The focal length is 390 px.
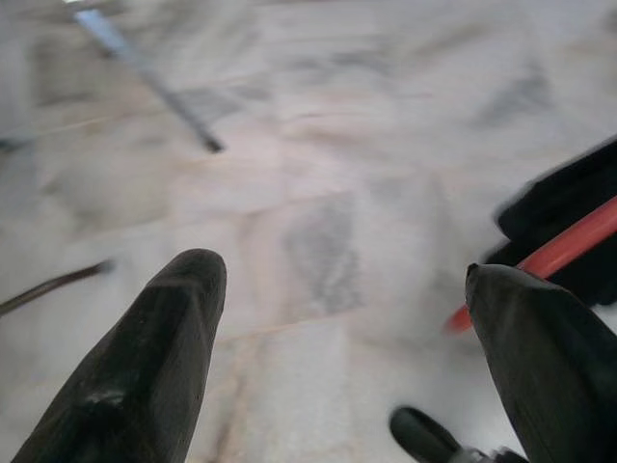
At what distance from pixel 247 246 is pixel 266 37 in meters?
0.537

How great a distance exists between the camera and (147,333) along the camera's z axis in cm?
6.2

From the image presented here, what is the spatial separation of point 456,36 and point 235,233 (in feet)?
2.250

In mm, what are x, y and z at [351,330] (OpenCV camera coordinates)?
(77, 190, 754)

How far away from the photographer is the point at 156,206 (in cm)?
86.8

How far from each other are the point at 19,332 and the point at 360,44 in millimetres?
1002

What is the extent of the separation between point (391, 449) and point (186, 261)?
0.702 meters

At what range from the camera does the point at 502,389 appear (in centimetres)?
8.3

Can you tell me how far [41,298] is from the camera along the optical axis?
0.844 meters

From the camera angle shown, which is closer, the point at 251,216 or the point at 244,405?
the point at 244,405

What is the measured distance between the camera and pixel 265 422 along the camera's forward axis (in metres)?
0.710

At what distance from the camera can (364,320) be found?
2.477 ft

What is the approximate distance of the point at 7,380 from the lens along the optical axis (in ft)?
2.701

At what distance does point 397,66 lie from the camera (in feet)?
2.957

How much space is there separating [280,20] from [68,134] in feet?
1.954

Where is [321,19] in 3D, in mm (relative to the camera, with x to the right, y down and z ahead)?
(25, -527, 963)

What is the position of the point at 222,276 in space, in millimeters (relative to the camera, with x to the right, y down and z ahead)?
(-22, 11, 98)

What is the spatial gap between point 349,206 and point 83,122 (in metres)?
0.692

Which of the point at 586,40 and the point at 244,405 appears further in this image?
the point at 586,40

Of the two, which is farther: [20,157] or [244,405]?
[20,157]

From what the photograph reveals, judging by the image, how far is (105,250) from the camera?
852 millimetres
